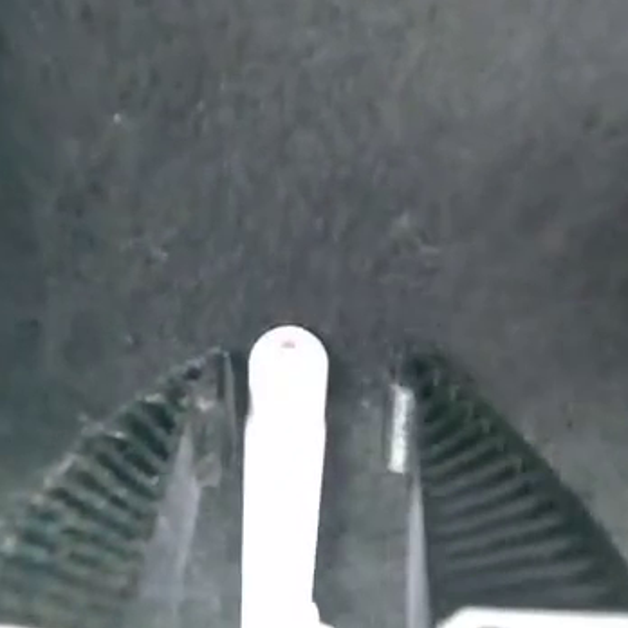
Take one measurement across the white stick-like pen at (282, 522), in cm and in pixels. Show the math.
Actual span ≈ 1.3 cm
Endpoints: (242, 522), (318, 522)
Span in the image = 318 - 242 = 76 px
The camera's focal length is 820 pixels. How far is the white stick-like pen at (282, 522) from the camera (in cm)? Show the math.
Distance = focal length × actual span / span in the image = 820 × 1.3 / 76 = 14.0 cm
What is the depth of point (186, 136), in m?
0.112
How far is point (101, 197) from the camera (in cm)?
11.7
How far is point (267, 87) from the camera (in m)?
0.108
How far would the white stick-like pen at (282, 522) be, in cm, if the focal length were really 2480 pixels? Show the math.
Distance = focal length × actual span / span in the image = 2480 × 1.3 / 76 = 42.4 cm
